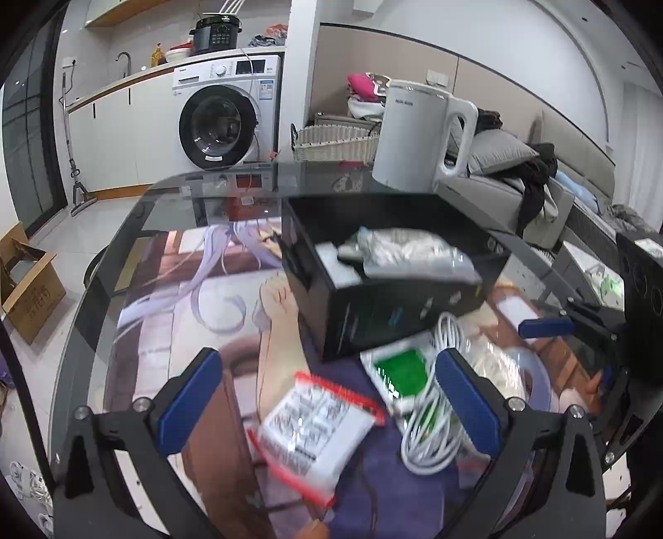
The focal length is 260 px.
Q: depth from camera for the surface at 240,113
A: ~99.3 centimetres
Q: From this vantage point, how far off is the picture mat at 203,298?
A: ~20.8 centimetres
Q: Need depth of the surface at 446,133 from the camera.
A: ~40.2 centimetres
Q: If I'm looking through this camera, how far away is the washing machine at 224,116?
A: ~112.0 centimetres
Q: How much distance lies between the white kettle at 419,141 and the red-edged printed pouch at 315,427, point to point?
A: ~47.9 centimetres
Q: Does the red-edged printed pouch at 315,427 lie farther from the camera than the black open box at 398,286? True or false?
A: False
